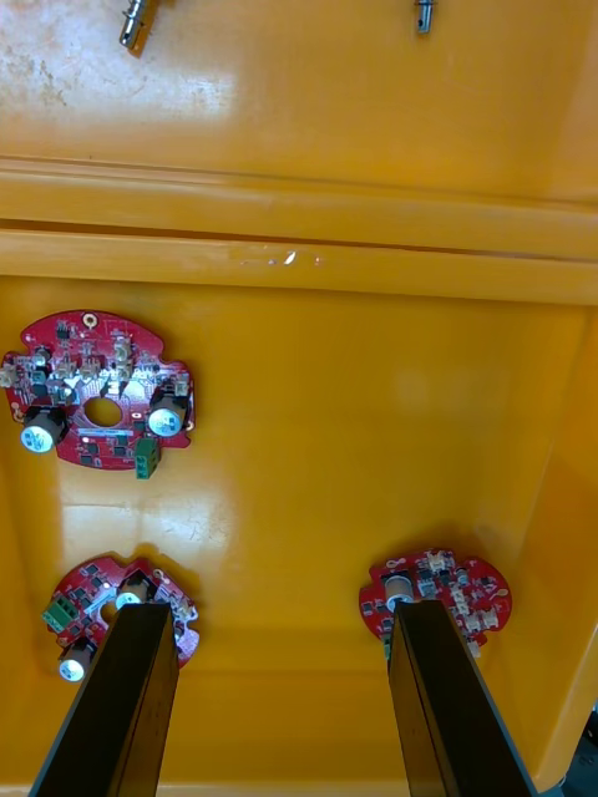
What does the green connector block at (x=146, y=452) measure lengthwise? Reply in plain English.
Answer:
About 2.1 centimetres.
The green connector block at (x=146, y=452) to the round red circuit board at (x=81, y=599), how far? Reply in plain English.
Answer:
~11.8 centimetres
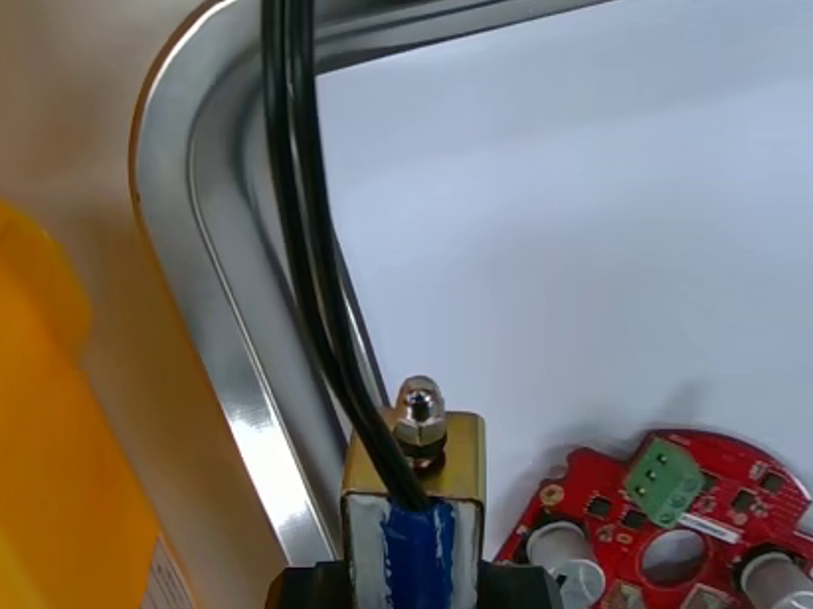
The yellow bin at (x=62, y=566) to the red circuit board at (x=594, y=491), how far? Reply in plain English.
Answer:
~12.3 centimetres
